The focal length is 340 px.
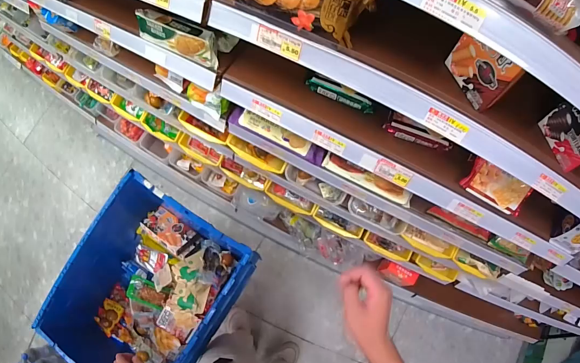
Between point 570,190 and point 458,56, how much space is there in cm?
28.9

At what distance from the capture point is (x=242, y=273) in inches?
32.09

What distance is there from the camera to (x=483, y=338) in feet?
4.824

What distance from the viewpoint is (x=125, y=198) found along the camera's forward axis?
0.873m

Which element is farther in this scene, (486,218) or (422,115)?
(486,218)

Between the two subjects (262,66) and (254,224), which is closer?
(262,66)

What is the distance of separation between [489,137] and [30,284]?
2.111 m

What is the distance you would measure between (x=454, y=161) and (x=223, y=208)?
3.720 ft

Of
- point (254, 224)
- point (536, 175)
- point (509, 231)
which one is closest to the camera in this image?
point (536, 175)

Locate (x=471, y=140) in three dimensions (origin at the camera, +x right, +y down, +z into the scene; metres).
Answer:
(0.256, -0.051, 0.419)

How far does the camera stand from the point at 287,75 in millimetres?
614

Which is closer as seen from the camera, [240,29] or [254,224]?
[240,29]

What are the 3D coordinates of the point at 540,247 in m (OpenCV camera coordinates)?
(0.552, 0.167, 0.580)

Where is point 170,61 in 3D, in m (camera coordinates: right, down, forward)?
(-0.257, -0.250, 0.649)

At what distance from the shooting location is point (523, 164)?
40.7 cm

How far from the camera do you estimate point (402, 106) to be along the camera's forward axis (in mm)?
429

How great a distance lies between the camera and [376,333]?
0.442 meters

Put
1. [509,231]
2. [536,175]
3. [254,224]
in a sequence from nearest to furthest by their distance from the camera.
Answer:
[536,175]
[509,231]
[254,224]

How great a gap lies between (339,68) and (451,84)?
0.167m

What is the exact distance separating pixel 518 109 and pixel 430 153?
200 mm

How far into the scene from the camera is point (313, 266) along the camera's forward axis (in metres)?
1.535

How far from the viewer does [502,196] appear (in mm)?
552

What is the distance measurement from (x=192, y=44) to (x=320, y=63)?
11.25 inches
